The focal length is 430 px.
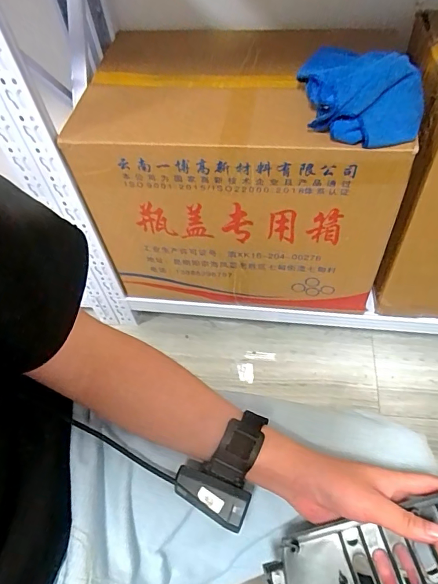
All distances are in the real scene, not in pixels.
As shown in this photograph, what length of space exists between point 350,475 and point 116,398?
21.6cm

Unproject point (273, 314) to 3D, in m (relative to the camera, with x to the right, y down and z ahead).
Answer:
(0.134, 0.055, 1.054)

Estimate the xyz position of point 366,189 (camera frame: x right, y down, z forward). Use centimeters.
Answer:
(24.3, -16.9, 70.2)

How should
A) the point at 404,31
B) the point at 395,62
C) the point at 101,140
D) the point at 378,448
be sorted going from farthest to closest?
the point at 404,31, the point at 101,140, the point at 395,62, the point at 378,448

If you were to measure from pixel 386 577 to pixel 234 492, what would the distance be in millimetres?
148

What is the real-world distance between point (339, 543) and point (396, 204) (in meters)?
0.54

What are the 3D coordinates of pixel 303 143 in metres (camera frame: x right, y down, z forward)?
(0.131, -0.228, 0.659)

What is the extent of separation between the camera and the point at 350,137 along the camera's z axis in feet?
2.12

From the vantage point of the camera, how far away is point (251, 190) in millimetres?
737

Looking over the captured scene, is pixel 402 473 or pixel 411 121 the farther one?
pixel 411 121

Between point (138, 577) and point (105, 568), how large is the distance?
44 mm

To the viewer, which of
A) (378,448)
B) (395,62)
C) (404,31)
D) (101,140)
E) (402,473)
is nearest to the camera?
(402,473)

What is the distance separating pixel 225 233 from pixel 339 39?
0.49 m

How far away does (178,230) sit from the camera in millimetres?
856

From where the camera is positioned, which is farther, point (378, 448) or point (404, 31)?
point (404, 31)

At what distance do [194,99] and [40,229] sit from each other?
0.53m

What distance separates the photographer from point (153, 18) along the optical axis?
3.305ft

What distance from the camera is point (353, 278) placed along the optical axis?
35.71 inches

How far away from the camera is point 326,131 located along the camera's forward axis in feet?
2.22

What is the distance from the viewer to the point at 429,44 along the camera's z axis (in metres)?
0.72

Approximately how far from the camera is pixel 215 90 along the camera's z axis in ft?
2.60

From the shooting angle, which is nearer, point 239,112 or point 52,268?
point 52,268

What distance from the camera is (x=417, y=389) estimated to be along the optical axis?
1041 millimetres
